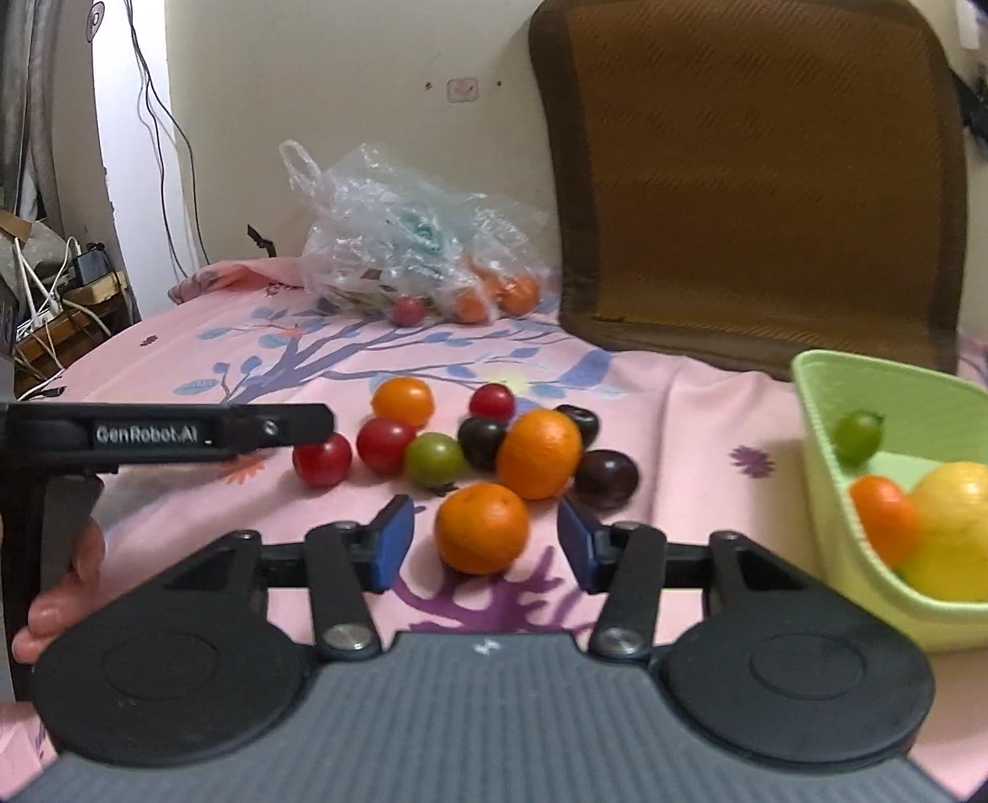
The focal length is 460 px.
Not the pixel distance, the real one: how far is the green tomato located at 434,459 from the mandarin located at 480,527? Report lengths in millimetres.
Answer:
~53 millimetres
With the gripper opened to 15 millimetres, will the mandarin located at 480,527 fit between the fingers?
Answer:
No
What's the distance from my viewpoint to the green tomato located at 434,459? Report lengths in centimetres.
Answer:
It's about 20.2 centimetres away.
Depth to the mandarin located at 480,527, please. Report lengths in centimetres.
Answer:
Close to 15.7 centimetres.
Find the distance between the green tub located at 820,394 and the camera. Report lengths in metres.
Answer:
I'd estimate 0.202 metres.
